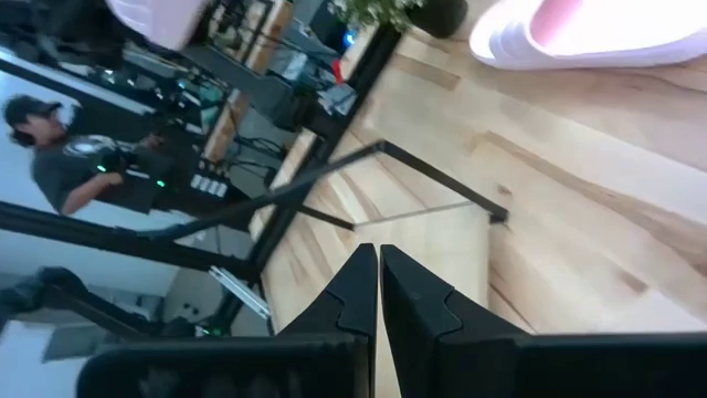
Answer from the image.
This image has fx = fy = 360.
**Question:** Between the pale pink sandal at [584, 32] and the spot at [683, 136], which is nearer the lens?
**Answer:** The spot at [683, 136]

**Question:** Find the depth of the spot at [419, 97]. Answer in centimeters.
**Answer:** ~54.7cm

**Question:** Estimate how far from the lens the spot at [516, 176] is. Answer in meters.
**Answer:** ~0.376m

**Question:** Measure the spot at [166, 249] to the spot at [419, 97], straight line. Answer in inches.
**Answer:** ~21.0in

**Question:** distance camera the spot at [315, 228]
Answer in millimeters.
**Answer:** ~670mm

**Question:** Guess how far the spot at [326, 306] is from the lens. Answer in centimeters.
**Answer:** ~6.8cm

